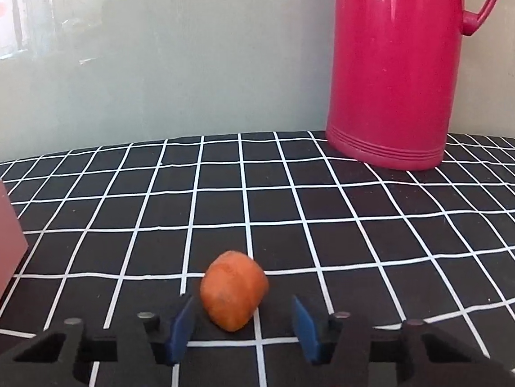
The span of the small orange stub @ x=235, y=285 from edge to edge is 0.029 metres.
